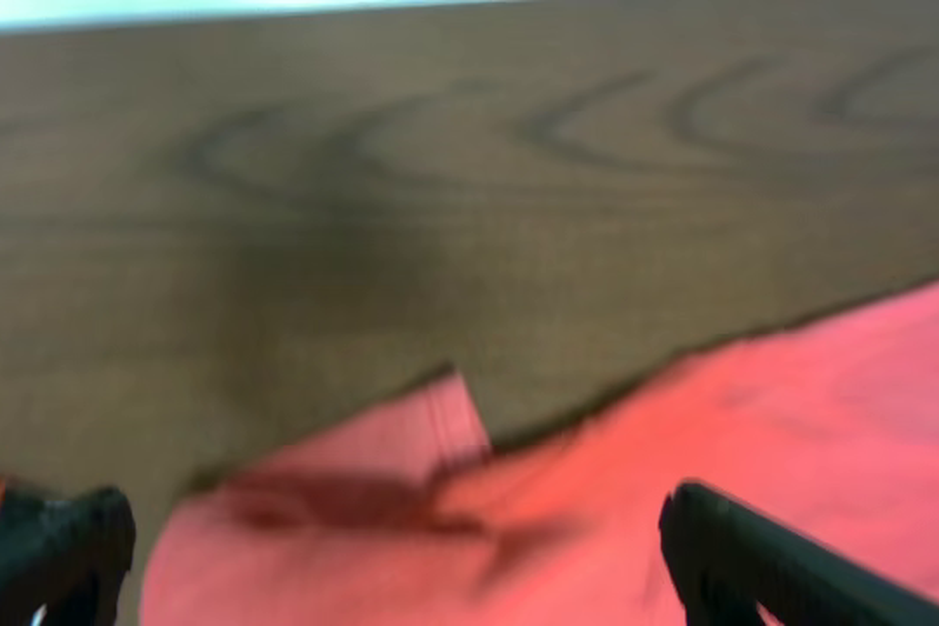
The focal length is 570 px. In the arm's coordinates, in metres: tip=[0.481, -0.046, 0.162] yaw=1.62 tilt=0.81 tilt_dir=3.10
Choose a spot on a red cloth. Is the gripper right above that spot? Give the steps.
Red cloth: at (381, 529)
Going straight down, the gripper lands at: (360, 519)
Gap right in the image ≈ 0.010 m
Gap up in the image ≈ -0.004 m
Image right, in the arm's axes = (cos(yaw), sin(yaw)) = (cos(1.62), sin(1.62)) = (-0.049, 0.999)
Image up, in the arm's axes = (-sin(yaw), cos(yaw)) = (-0.999, -0.049)
Move = gap right · image right + gap up · image up = 0.010 · (-0.049, 0.999) + (-0.004) · (-0.999, -0.049) = (0.004, 0.010) m
Goal = tip + move = (0.481, -0.046) + (0.004, 0.010) = (0.485, -0.036) m
Distance to move = √(0.004² + 0.010²) = 0.011 m
Lined up (within 0.02 m)? 0.011 < 0.02, so yes
